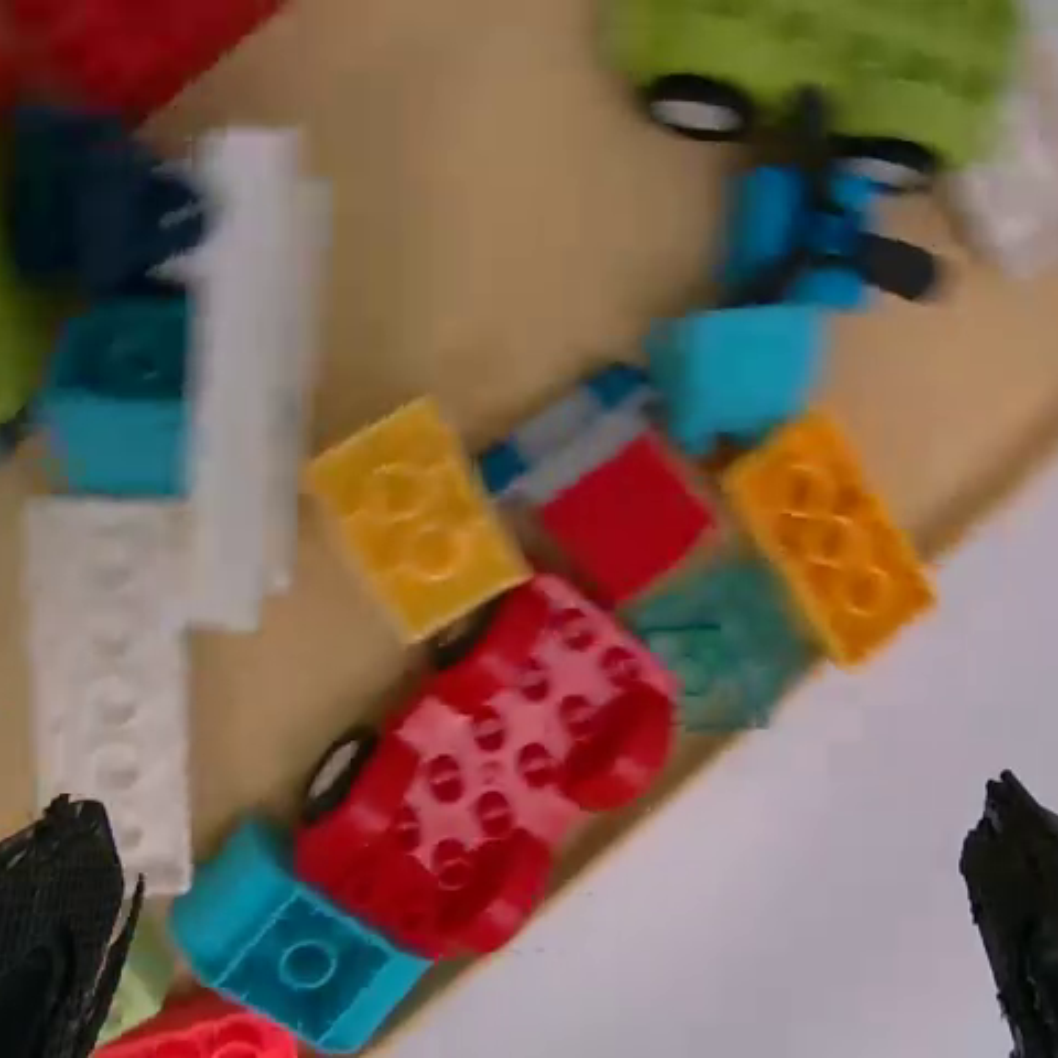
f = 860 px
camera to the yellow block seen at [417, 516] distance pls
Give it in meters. The yellow block seen at [417, 516] sits about 0.197 m away.
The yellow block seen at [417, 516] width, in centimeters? About 3.5 cm across.
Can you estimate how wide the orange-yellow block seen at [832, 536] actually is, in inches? Somewhere near 1.3 in.
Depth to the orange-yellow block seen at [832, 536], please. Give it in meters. Looks like 0.220 m.
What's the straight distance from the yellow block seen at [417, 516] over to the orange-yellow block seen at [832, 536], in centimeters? It's about 10.6 cm.
